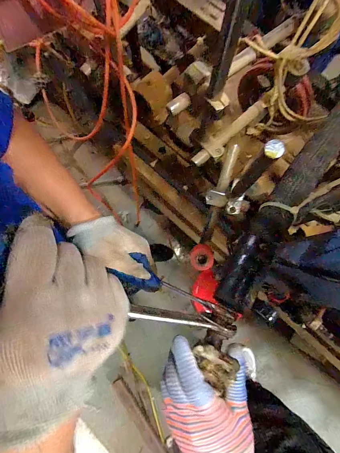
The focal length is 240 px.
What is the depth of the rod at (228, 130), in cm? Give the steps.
Endpoints: (194, 164), (264, 103)
Real span ≈ 20.2 cm
Span in pixels = √((264 - 194)² + (164 - 103)²) = 93 px
Distance = focal length · real span / span in pixels = 240 · 20.2 / 93 = 52.1 cm
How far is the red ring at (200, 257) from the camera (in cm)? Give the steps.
Endpoints: (201, 244), (201, 271)
Real span ≈ 6.0 cm
Span in pixels = 271 - 244 = 27 px
Distance = focal length · real span / span in pixels = 240 · 6.0 / 27 = 53.3 cm
